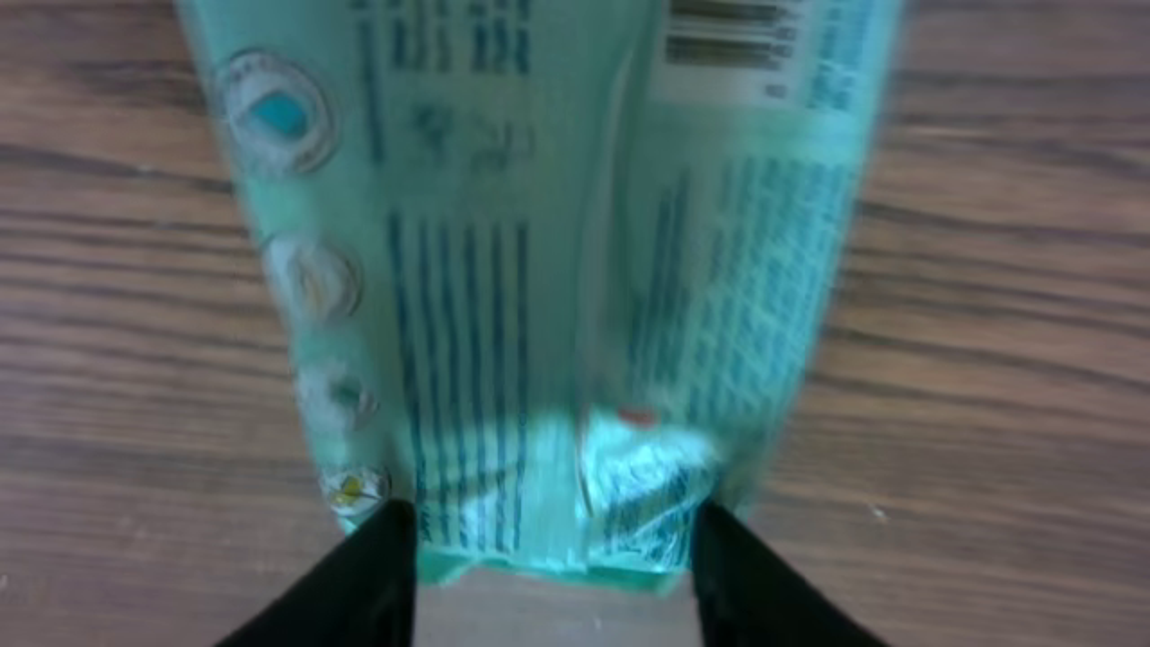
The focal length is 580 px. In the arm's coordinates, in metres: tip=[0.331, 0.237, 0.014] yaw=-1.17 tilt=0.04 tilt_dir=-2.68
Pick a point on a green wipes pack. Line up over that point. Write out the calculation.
Green wipes pack: at (548, 173)
Going straight down, the gripper lands at: (569, 475)
Error right in the image ≈ -0.003 m
Error up in the image ≈ 0.054 m
Image right, in the arm's axes = (cos(yaw), sin(yaw)) = (cos(-1.17), sin(-1.17)) = (0.390, -0.921)
Image up, in the arm's axes = (-sin(yaw), cos(yaw)) = (0.921, 0.390)
Move = error right × image right + error up × image up = -0.003 × (0.390, -0.921) + 0.054 × (0.921, 0.390) = (0.049, 0.024) m
Goal = tip + move = (0.331, 0.237) + (0.049, 0.024) = (0.380, 0.261) m
Distance to move = √(0.049² + 0.024²) = 0.055 m
Lined up before moving (within 0.02 m)? 0.055 ≥ 0.02, so no
